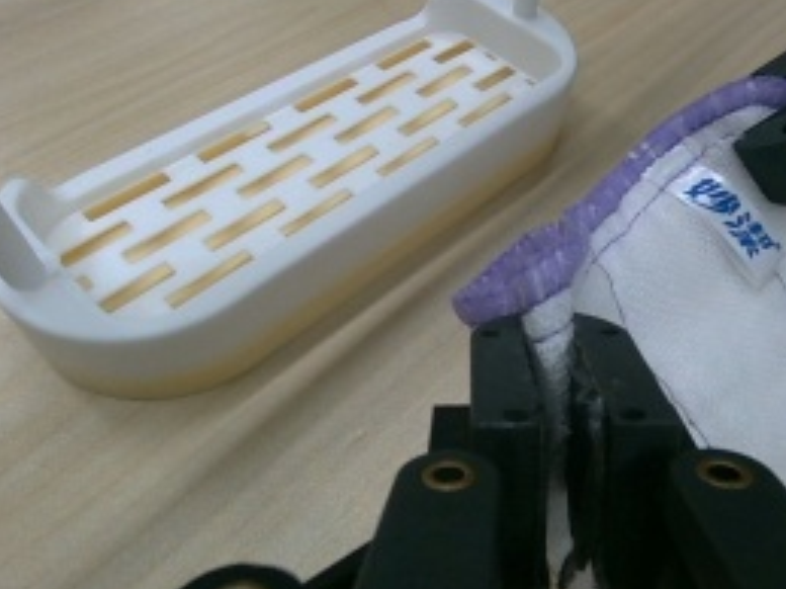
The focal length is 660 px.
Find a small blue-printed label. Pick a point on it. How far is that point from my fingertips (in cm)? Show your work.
Where the fingertips would meet: pixel (547, 366), depth: about 11.4 cm
Small blue-printed label: pixel (735, 217), depth: about 12.7 cm
Ahead = object depth - fingertip depth = 12.7 - 11.4 = 1.3 cm
Right of the fingertips: about 3.7 cm
Down from the fingertips: about -2.8 cm
Distance = sqrt(ahead^2 + right^2 + down^2) = sqrt(1.3^2 + 3.7^2 + (-2.8)^2) = 4.8 cm
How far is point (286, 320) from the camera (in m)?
0.151
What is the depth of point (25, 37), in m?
0.213
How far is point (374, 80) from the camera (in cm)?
20.0
